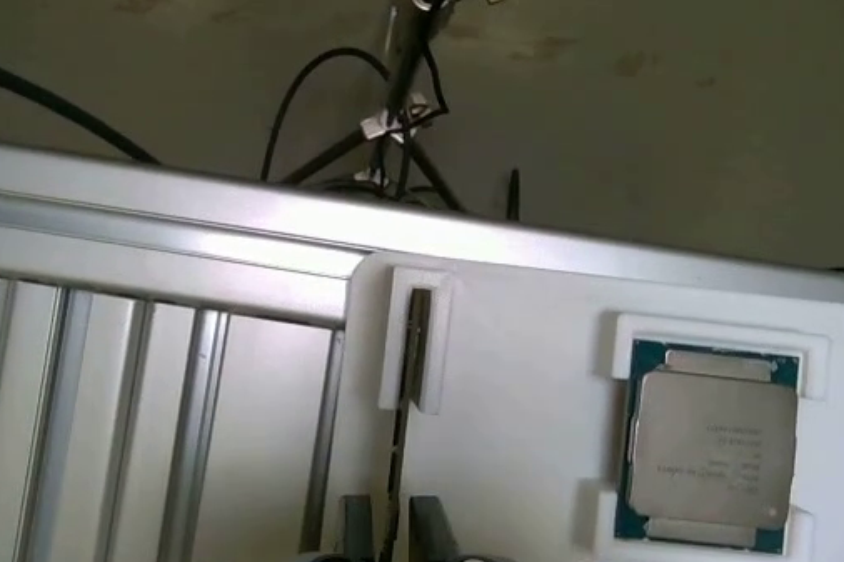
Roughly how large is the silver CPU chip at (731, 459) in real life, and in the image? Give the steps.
Actual span ≈ 4.2 cm
Opposite edges: (632, 447), (792, 467)
Apparent span = √((792 − 632)² + (467 − 447)²) = 161 px
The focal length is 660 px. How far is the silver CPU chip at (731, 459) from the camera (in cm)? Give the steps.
Depth = focal length × actual span / apparent span = 660 × 4.2 / 161 = 17.2 cm
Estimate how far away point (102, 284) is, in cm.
18.9
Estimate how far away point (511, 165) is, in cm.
105.8
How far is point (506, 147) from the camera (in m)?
1.061
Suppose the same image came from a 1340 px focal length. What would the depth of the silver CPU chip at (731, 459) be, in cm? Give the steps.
Depth = focal length × actual span / apparent span = 1340 × 4.2 / 161 = 35.0 cm
